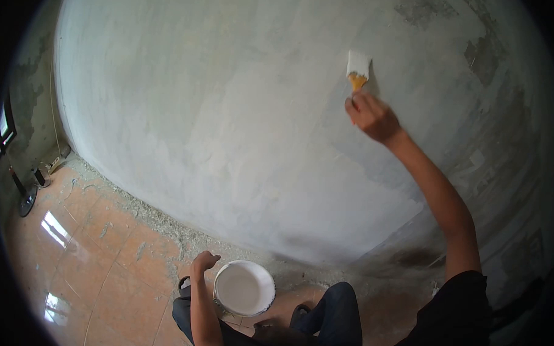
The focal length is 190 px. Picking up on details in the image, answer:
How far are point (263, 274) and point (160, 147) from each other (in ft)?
2.485

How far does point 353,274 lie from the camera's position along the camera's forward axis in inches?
43.93

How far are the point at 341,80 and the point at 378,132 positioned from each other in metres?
0.176

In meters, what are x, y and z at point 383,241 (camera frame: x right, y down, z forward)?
(0.535, 0.355, 0.798)

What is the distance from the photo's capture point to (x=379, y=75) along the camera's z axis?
362mm

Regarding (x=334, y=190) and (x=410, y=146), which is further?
(x=334, y=190)

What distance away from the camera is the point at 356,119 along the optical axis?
309mm

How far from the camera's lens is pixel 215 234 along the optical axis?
1019mm

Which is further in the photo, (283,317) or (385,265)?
(385,265)

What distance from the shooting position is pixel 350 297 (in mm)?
559

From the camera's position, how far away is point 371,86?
0.385 m

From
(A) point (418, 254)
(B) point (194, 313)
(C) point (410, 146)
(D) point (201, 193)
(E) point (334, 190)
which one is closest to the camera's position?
(C) point (410, 146)

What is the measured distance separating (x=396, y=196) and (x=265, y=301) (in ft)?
2.450

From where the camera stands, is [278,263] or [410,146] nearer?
[410,146]

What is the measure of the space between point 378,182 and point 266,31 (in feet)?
1.832

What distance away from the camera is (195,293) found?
38.8 cm

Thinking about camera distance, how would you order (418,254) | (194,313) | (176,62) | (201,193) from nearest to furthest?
(194,313) → (176,62) → (201,193) → (418,254)

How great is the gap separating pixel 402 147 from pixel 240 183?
1.838 ft

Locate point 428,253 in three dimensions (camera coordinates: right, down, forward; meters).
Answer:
(1.062, 0.589, 0.908)

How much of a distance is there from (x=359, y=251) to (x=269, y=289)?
52.0 cm

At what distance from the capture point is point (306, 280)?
1041mm

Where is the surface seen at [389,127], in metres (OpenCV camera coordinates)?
(0.208, -0.083, 0.293)

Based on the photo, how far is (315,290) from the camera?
99.5 centimetres
